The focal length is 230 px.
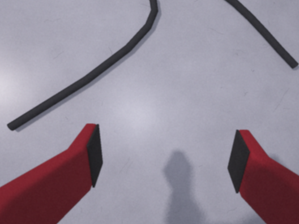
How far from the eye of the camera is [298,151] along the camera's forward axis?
0.616 ft

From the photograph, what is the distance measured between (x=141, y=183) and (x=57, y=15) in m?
0.151

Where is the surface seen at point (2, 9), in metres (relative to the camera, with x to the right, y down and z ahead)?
(-0.117, -0.081, 0.182)

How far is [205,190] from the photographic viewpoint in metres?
0.179

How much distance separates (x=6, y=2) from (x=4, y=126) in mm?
99

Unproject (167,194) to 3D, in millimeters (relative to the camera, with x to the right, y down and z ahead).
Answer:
(14, 64, 177)

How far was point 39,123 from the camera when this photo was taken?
0.575 ft

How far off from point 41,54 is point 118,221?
14.2 centimetres

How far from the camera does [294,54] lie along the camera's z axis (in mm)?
196

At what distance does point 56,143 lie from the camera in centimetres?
17.5

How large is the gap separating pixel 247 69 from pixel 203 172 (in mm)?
96

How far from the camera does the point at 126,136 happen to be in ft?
0.587

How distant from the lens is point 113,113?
7.09 inches

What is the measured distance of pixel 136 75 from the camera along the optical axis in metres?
0.184

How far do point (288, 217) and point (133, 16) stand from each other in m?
0.174

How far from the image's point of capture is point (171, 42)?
0.620ft

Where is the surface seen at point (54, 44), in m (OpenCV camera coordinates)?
(-0.076, -0.054, 0.182)
